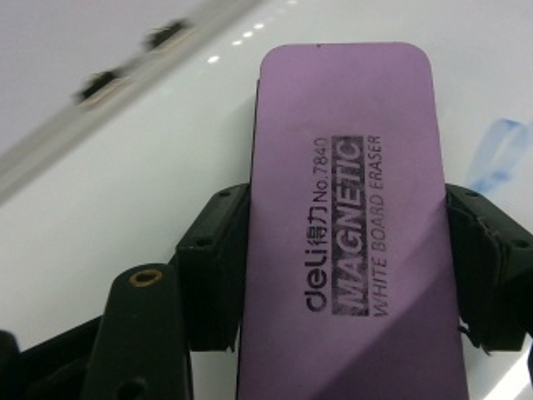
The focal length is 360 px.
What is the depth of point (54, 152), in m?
0.137
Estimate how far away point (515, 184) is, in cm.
12.2
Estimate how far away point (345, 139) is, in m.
0.090
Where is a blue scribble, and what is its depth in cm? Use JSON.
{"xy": [512, 137], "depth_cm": 12.7}
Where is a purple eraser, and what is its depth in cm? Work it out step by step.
Position in the image: (350, 334)
Edges: (250, 221), (447, 221)
Span in pixels = 447 - 250 = 197 px
Actual span ≈ 4.5 cm
Distance = focal length * actual span / span in pixels = 360 * 4.5 / 197 = 8.2 cm
